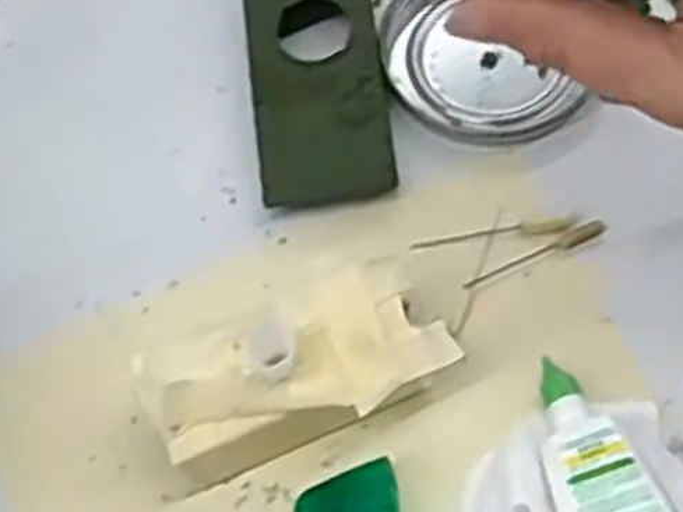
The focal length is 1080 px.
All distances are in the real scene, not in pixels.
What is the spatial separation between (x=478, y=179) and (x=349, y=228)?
0.047 meters

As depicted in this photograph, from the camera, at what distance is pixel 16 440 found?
1.146 ft

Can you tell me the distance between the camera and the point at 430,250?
1.178 ft

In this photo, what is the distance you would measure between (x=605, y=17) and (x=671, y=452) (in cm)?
14.3

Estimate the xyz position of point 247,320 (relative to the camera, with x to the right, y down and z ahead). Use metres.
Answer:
(-0.028, 0.019, 0.324)

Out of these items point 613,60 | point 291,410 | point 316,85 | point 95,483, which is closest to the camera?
point 613,60

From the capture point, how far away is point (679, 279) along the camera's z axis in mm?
344

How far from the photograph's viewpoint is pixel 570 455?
0.991ft

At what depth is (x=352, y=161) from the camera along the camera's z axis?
1.210ft

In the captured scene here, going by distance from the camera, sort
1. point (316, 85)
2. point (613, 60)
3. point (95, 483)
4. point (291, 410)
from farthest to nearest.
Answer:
point (316, 85), point (95, 483), point (291, 410), point (613, 60)

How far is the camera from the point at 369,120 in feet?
1.222

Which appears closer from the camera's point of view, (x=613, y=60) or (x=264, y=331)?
(x=613, y=60)

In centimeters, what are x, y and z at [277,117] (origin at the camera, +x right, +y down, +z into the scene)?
(-2.2, -4.8, 37.4)

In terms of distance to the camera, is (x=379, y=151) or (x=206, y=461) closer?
(x=206, y=461)

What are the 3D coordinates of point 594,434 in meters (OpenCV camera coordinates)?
(0.072, 0.051, 0.306)

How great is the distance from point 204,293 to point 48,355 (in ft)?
0.179

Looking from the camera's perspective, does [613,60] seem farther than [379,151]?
No

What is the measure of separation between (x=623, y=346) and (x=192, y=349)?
0.440 ft

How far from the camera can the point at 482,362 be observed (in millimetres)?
340

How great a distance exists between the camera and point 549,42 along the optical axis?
9.78 inches

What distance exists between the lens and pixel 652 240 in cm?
35.2

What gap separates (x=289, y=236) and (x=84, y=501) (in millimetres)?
107

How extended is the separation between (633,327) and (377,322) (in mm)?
86
